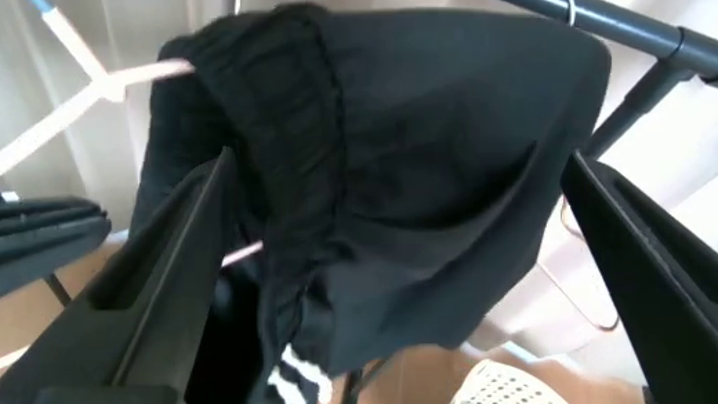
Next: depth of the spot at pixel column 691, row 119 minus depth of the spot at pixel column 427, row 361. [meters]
-0.77
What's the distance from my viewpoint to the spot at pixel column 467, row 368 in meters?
1.43
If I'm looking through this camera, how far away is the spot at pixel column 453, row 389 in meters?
1.37
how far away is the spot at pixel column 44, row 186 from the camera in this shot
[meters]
1.23
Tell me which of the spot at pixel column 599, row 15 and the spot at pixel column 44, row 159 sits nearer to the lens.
spot at pixel column 599, row 15
